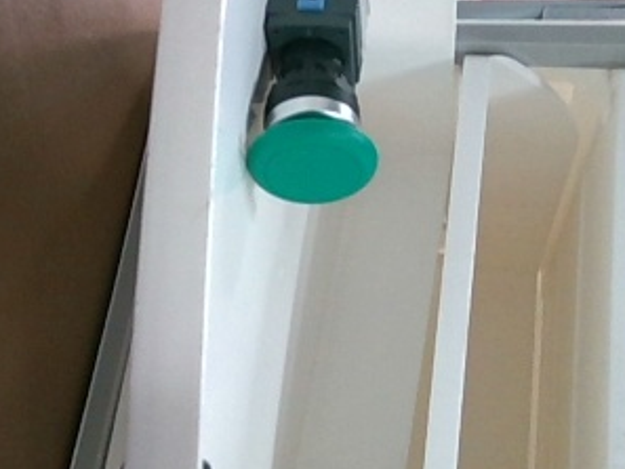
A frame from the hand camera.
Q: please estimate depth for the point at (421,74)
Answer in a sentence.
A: I'd say 365 millimeters.
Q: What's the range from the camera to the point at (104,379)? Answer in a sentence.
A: Its depth is about 355 millimeters.
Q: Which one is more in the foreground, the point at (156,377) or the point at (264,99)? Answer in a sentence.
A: The point at (156,377) is the nearer one.
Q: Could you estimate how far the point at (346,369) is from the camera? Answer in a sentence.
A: The camera is 346 millimeters from the point at (346,369).
